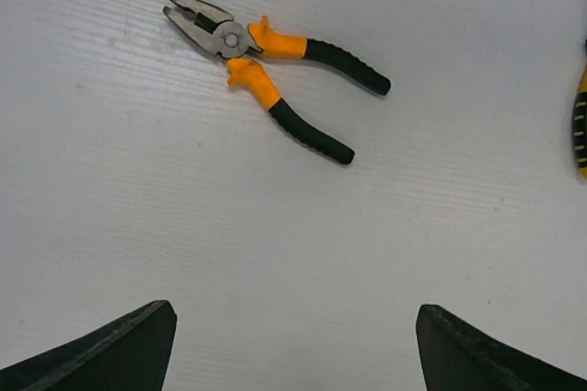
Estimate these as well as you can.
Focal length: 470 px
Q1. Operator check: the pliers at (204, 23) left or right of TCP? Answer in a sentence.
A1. Relative to my fingers, the pliers at (204, 23) is on my left.

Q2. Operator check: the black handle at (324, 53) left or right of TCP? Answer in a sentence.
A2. Relative to my fingers, the black handle at (324, 53) is on my right.

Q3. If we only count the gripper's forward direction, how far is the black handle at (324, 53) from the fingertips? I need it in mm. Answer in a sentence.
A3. Only counting the approach direction, the black handle at (324, 53) is forward of the fingertip plane by 195 mm.

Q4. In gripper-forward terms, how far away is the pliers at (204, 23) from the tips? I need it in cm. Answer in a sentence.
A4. To be level with the pliers at (204, 23), the gripper must still advance 19.6 cm.

